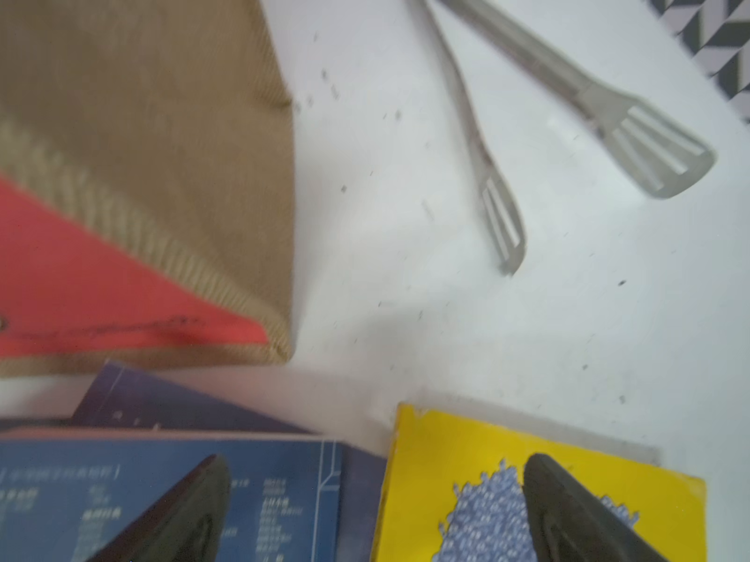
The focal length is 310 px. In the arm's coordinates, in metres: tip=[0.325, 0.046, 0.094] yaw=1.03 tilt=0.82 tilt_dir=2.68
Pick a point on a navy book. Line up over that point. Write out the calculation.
Navy book: pixel (57, 506)
Going straight down, the gripper lands at: (365, 444)
Error right in the picture: about -0.104 m
Error up in the picture: about -0.015 m
Picture right, in the arm's axes = (cos(yaw), sin(yaw)) = (cos(1.03), sin(1.03)) = (0.515, 0.857)
Picture up, in the arm's axes = (-sin(yaw), cos(yaw)) = (-0.857, 0.515)
Move = error right * picture right + error up * picture up = -0.104 * (0.515, 0.857) + (-0.015) * (-0.857, 0.515) = (-0.041, -0.097) m
Goal = tip + move = (0.325, 0.046) + (-0.041, -0.097) = (0.284, -0.051) m
Length of the move = sqrt((-0.041)^2 + (-0.097)^2) = 0.105 m
Lined up before moving (within 0.02 m)? 0.105 >= 0.02, so no
